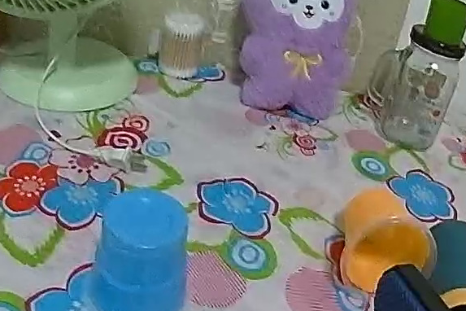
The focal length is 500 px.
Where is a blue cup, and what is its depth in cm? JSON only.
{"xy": [139, 273], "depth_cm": 29.0}
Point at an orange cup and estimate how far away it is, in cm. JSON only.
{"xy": [401, 237], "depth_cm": 36.5}
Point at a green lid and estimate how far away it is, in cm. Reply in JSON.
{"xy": [446, 16], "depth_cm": 49.4}
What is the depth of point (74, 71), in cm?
58.4
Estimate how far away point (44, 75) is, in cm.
56.1
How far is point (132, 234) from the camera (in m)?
0.287
